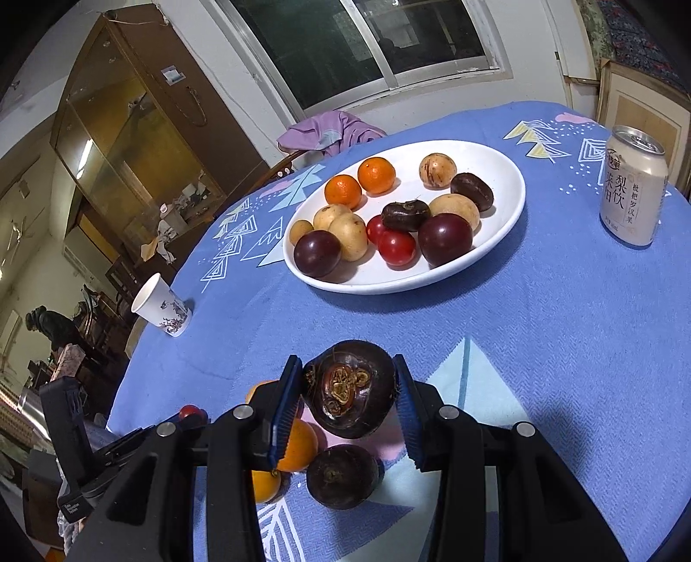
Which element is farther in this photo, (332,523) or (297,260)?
(297,260)

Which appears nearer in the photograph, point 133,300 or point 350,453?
point 350,453

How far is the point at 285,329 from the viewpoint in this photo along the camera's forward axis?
0.247 meters

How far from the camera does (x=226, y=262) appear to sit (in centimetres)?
42.0

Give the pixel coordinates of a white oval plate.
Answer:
(512,203)

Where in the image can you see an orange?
(300, 445)

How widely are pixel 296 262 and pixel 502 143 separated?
331mm

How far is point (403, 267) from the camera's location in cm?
21.8

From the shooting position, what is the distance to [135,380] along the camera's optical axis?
0.327 metres

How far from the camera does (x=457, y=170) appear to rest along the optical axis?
0.273 metres

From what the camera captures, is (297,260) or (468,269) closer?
(468,269)

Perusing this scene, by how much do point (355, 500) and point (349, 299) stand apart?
16.4 cm

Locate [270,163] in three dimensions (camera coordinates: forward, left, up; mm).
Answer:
(1362, 447, 759)

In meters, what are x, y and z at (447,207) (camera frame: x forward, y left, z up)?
(0.195, -0.080, 0.070)

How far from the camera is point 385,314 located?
0.681 ft

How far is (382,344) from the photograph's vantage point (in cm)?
19.1

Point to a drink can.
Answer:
[634, 186]

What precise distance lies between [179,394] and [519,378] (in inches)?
13.43

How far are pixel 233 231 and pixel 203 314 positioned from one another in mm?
217

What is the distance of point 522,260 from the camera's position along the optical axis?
0.177 metres
